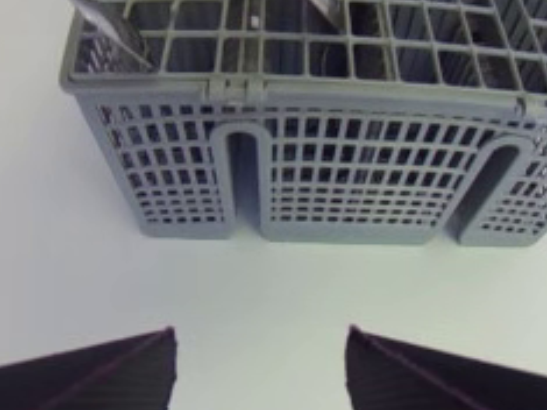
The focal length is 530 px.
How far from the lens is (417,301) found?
24.9 cm

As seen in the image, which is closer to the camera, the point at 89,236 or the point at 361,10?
the point at 361,10

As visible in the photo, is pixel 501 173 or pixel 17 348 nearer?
pixel 501 173

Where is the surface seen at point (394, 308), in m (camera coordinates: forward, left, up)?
(0.248, -0.058, -0.050)

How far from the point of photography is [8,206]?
272mm

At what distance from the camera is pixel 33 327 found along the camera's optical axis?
24.0 centimetres

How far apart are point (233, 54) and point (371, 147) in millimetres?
62

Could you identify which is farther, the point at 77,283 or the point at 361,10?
the point at 77,283

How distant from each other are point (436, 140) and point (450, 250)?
0.098 meters

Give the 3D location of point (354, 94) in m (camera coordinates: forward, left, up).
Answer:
(0.157, -0.025, 0.033)

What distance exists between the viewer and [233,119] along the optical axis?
0.176 metres

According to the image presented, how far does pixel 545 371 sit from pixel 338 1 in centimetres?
20.0

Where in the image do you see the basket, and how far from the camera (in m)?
[357,105], 0.164 m

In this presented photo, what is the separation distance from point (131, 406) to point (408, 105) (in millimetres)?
118

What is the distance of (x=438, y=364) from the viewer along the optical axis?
8.9 cm

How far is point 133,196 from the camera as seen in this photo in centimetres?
22.6

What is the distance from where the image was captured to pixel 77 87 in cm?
15.7

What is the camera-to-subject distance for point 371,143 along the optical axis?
18.5cm
